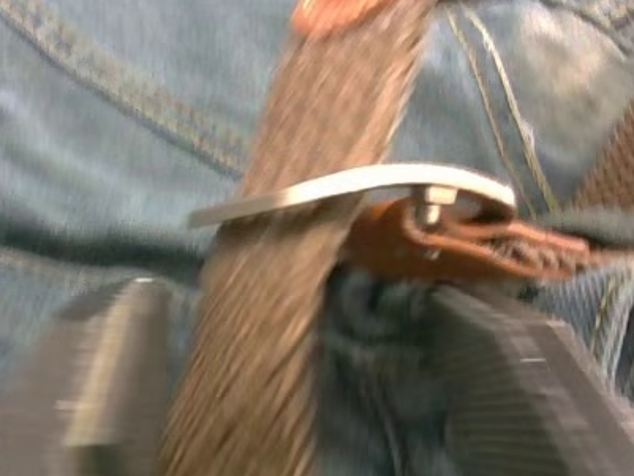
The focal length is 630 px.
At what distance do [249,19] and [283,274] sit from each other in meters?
0.138

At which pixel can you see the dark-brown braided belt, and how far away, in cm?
(267, 367), 7.7 cm

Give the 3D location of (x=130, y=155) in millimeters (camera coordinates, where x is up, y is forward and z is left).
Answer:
(22, 162, 50)

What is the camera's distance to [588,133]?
18.1 cm

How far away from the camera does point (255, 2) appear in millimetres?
201

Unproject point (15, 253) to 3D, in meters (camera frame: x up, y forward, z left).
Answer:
(-0.004, 0.141, 0.071)

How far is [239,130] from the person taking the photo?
0.563 ft

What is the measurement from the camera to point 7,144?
0.517ft

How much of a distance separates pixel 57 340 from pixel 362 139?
0.148 feet

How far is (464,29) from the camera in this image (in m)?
0.200

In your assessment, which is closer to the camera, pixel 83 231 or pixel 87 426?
pixel 87 426

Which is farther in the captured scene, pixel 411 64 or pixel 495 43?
pixel 495 43

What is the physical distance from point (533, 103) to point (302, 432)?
143mm

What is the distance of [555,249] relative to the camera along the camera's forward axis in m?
0.103

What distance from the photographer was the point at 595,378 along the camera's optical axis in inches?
2.70

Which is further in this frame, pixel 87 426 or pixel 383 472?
pixel 383 472

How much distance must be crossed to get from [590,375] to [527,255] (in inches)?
1.27

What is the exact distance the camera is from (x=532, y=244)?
0.328ft
